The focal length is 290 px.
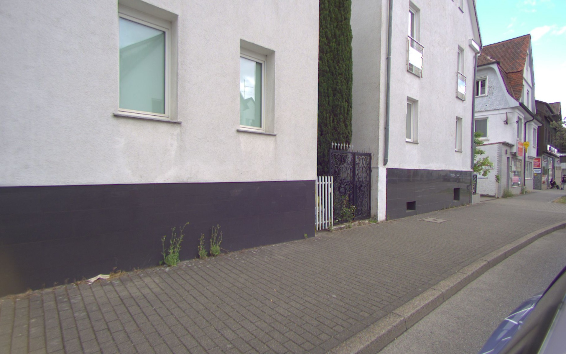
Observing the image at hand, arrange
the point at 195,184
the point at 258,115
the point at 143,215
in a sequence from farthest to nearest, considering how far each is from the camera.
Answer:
the point at 258,115
the point at 195,184
the point at 143,215

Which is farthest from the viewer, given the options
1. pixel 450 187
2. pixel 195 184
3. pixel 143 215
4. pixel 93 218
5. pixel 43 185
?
pixel 450 187

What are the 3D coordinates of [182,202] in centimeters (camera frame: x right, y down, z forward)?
(-141, 40, 424)

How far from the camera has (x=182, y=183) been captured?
4.25 m

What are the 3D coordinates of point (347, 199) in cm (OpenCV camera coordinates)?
(182, 66, 781)

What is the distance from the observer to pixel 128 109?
13.2 ft

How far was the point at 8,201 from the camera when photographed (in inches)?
118

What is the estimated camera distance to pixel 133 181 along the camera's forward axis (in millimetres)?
3823

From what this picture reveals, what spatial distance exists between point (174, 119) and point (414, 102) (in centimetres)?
840

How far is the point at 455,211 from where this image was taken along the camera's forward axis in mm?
10543

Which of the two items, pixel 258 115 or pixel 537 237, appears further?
pixel 537 237

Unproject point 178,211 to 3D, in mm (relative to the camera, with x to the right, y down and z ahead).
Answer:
(-1446, 520, 4201)

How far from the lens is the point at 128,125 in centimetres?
377

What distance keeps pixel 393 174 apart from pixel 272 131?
15.8 feet

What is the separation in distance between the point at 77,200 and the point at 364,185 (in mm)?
6575

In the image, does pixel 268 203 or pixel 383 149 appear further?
pixel 383 149

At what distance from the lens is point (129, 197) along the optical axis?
3770 mm

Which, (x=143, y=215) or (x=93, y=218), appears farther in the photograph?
(x=143, y=215)

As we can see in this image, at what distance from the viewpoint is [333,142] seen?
702 centimetres

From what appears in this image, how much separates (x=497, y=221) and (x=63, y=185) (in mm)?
10662

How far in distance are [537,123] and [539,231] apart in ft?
81.7

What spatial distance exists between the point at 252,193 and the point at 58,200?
268cm

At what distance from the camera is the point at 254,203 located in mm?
5064
